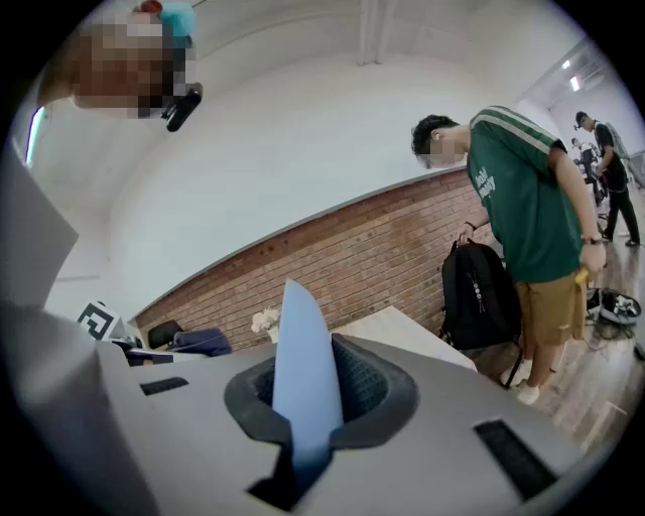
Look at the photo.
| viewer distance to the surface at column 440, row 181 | 912 millimeters |
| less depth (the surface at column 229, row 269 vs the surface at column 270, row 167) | the surface at column 270, row 167 |
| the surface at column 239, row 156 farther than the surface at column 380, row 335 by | 253 millimeters |
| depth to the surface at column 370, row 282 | 977 millimeters |
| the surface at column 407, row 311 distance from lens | 958 millimeters |
